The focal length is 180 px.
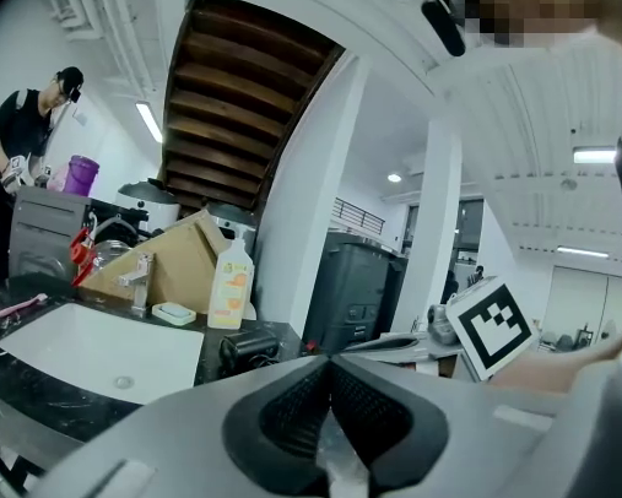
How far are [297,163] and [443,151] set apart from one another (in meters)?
1.260

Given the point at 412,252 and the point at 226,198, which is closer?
the point at 412,252

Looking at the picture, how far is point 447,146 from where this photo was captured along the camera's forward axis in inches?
47.30

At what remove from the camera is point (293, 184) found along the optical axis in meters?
1.518

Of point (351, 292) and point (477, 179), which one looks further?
point (477, 179)

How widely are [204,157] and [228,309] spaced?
2072mm

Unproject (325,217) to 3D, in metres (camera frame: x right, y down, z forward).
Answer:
(0.077, -0.168, 0.985)

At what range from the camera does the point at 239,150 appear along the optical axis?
1939mm

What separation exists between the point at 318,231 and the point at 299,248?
14.6cm

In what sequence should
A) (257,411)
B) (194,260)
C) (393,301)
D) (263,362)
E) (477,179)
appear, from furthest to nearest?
(477,179) > (393,301) > (194,260) > (263,362) > (257,411)

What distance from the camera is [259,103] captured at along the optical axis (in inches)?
59.34

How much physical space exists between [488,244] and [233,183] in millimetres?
5928

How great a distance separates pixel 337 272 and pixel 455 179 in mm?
1203

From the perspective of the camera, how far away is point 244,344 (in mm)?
333

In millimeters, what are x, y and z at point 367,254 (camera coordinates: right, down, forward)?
(370, 33, 1179)

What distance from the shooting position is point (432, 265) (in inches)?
44.13

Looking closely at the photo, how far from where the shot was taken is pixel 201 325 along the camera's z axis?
48.4 cm

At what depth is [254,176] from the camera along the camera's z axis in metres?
2.143

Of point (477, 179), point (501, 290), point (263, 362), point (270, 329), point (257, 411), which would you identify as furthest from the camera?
point (477, 179)

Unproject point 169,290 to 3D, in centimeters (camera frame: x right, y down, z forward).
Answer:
(-45.7, 12.1, 52.0)

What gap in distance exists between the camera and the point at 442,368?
0.115 m

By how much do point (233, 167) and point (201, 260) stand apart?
185.2cm

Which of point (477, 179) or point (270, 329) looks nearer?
point (270, 329)
